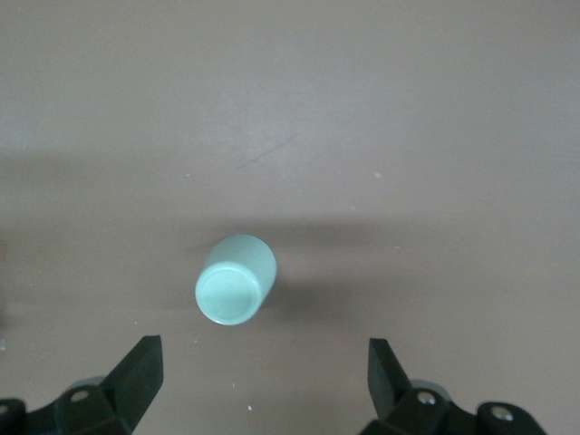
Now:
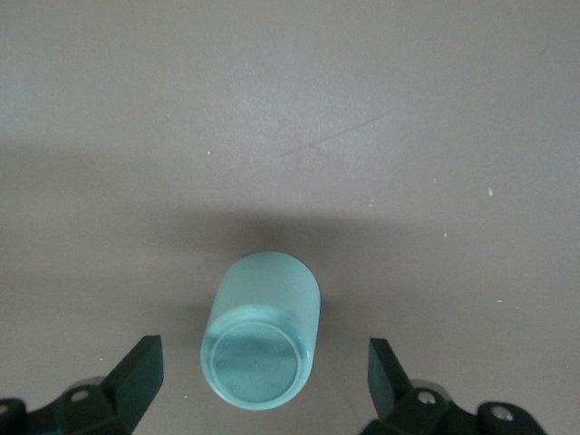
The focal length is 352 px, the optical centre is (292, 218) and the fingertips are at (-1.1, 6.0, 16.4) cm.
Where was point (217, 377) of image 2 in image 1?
[206, 307]
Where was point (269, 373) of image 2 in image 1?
[237, 300]
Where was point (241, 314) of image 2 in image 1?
[217, 268]
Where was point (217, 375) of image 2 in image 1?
[206, 306]
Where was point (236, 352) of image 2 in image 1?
[215, 291]
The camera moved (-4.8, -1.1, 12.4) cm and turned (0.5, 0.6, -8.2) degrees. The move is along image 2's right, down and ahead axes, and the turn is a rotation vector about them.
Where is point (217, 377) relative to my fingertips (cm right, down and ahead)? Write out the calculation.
In image 1: (206, 307)
Lens distortion: small
Corrected for the turn = (206, 307) rotated by (-0.5, -0.6, 8.2) degrees = (190, 297)
Parallax in y = 297 - 377 = -80 px
Pixels from centre = 297 - 218 = 79 px
Depth = (focal length × move down - pixels from centre × move ahead) / parallax = (352 × (-1.1) - 79 × 12.4) / (-80) = (-387.2 - 979.6) / (-80) = -1366.8 / (-80) = 17.1 cm
Right of the camera = (x - centre x) × depth / focal length = (217 - 292) × 17.1 / 352 = -3.6 cm
Down from the camera = (y - centre y) × depth / focal length = (377 - 218) × 17.1 / 352 = 7.7 cm
Offset = (right, down, depth) - fingertips = (-3.6, 7.7, 17.1) - (-1.1, 6.0, 16.4) = (-2.5, 1.7, 0.7) cm
If I closed now, would that point be between the fingertips? no
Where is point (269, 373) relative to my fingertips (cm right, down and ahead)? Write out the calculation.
In image 1: (237, 300)
Lens distortion: small
Corrected for the turn = (237, 300) rotated by (-0.5, -0.6, 8.2) degrees = (222, 294)
Parallax in y = 294 - 373 = -79 px
Pixels from centre = 294 - 218 = 76 px
Depth = (focal length × move down - pixels from centre × move ahead) / parallax = (352 × (-1.1) - 76 × 12.4) / (-79) = (-387.2 - 942.4) / (-79) = -1329.6 / (-79) = 16.8 cm
Right of the camera = (x - centre x) × depth / focal length = (269 - 292) × 16.8 / 352 = -1.1 cm
Down from the camera = (y - centre y) × depth / focal length = (373 - 218) × 16.8 / 352 = 7.4 cm
Offset = (right, down, depth) - fingertips = (-1.1, 7.4, 16.8) - (-1.1, 6.0, 16.4) = (0.0, 1.4, 0.4) cm
If I closed now, would that point be between the fingertips? maybe
